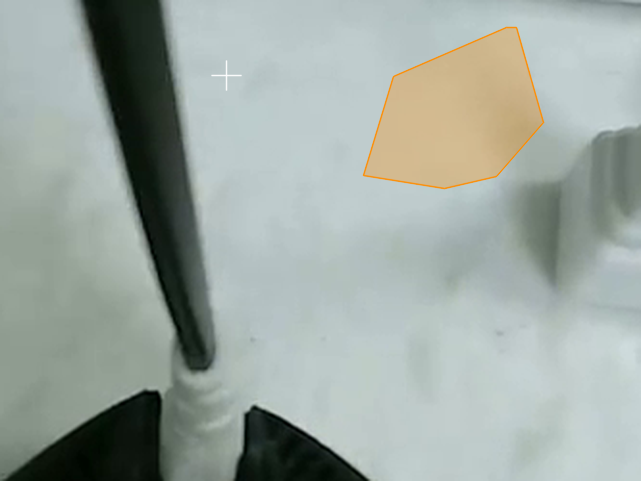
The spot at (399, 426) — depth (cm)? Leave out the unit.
16.4
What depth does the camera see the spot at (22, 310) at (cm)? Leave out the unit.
16.5
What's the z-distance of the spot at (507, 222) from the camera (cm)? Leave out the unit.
18.6
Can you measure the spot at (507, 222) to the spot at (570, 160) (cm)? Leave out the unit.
2.1
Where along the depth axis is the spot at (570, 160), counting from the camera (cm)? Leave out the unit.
19.5
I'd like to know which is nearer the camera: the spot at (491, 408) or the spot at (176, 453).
spot at (176, 453)
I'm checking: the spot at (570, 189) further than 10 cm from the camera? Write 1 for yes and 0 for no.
1
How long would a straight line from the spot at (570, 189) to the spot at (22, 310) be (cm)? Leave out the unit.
11.0
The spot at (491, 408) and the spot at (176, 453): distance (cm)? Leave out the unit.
7.1
